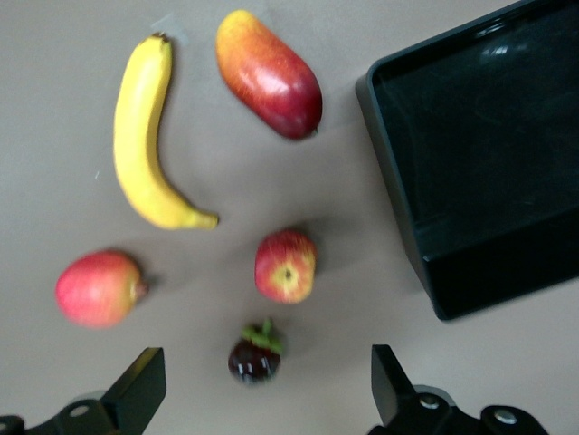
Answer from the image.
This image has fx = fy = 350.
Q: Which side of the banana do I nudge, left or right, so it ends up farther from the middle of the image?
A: right
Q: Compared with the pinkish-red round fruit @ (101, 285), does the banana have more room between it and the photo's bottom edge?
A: yes
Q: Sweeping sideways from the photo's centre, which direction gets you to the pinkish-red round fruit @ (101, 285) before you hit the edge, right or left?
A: left
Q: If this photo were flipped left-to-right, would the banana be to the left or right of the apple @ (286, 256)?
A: right
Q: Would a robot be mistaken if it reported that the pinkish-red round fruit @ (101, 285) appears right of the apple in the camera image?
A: yes
